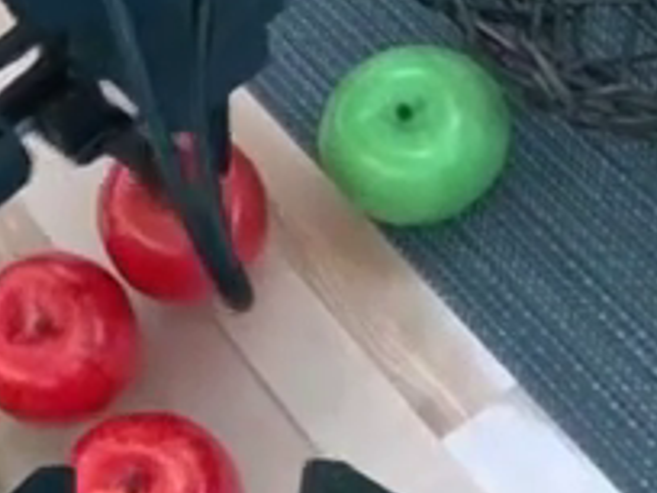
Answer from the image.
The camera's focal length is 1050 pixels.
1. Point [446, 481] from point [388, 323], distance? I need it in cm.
7.7 centimeters
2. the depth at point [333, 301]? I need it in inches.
20.3 inches
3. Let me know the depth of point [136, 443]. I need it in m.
0.432 meters
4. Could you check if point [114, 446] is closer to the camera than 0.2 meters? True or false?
false
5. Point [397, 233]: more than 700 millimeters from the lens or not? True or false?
false
